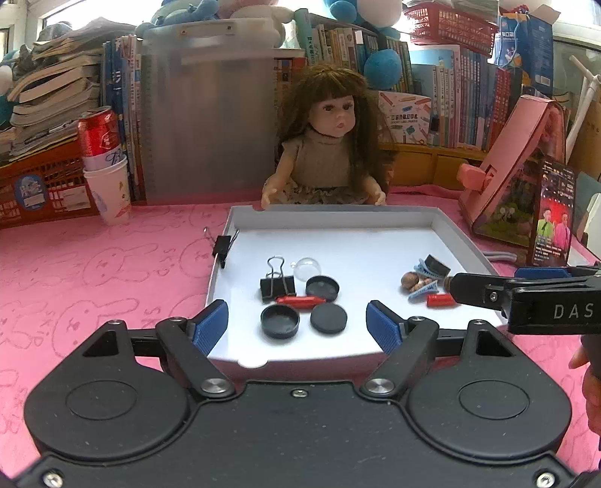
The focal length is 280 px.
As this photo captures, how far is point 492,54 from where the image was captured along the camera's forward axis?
0.464m

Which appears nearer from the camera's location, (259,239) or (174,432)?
(174,432)

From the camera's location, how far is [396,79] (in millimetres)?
434

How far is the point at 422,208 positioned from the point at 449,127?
252 mm

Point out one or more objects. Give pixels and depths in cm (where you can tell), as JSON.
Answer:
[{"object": "white tray", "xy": [443, 225], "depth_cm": 37.2}, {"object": "black binder clip", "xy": [277, 285], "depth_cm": 26.8}, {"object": "clear dome", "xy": [307, 268]}, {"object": "red stick", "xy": [301, 301], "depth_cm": 25.5}, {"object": "doll", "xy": [331, 150], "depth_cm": 39.3}, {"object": "paper cup", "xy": [107, 176], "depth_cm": 33.8}]

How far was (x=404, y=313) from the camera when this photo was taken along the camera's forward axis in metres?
0.260

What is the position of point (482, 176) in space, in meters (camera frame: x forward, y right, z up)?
(0.377, 0.297, 0.096)

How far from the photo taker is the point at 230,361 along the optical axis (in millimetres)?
172

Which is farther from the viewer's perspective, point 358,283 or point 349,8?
point 349,8

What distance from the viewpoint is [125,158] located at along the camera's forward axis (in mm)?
364

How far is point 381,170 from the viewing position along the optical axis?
1.391 feet

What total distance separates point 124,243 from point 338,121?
1.113ft

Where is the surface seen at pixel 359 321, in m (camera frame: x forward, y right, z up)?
(0.251, 0.056, -0.079)

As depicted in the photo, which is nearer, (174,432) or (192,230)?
(174,432)

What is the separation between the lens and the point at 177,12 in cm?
34.1

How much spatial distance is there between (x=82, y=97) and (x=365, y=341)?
0.518 metres

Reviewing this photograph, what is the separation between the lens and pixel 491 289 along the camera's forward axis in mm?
125

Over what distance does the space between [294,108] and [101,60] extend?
34.3cm
